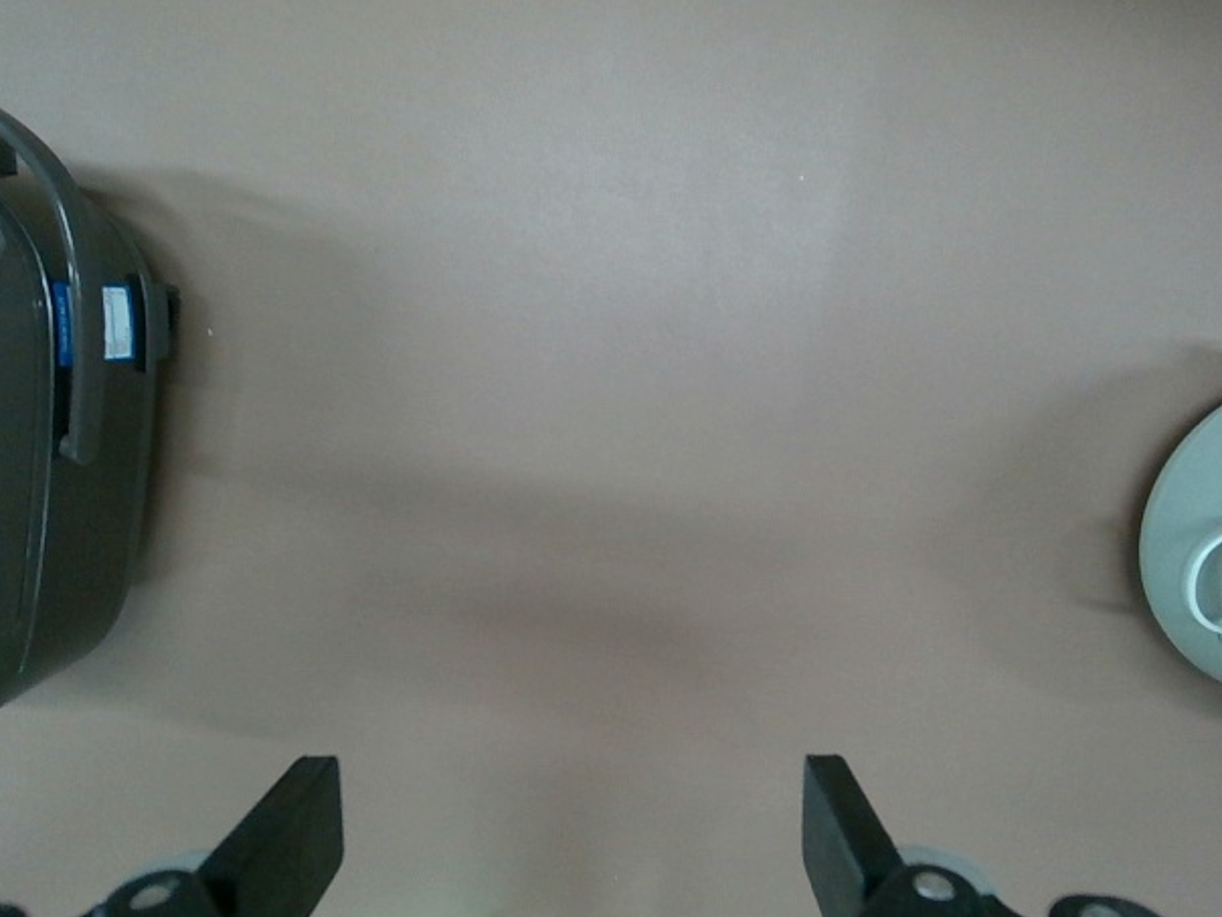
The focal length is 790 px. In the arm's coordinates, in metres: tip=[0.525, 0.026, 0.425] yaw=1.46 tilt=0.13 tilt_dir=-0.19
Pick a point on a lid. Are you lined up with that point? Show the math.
Lid: pixel (13, 371)
Going straight down, the gripper lands at: (615, 435)
Gap right in the picture: about -0.318 m
Gap up in the picture: about 0.068 m
Picture right, in the arm's axes = (cos(yaw), sin(yaw)) = (cos(1.46), sin(1.46)) = (0.111, 0.994)
Picture up, in the arm's axes = (-sin(yaw), cos(yaw)) = (-0.994, 0.111)
Move = gap right * picture right + gap up * picture up = -0.318 * (0.111, 0.994) + 0.068 * (-0.994, 0.111) = (-0.103, -0.309) m
New position = tip + move = (0.525, 0.026) + (-0.103, -0.309) = (0.422, -0.283) m
Length of the move = sqrt((-0.103)^2 + (-0.309)^2) = 0.326 m
Lined up (within 0.02 m)? 0.326 >= 0.02, so no
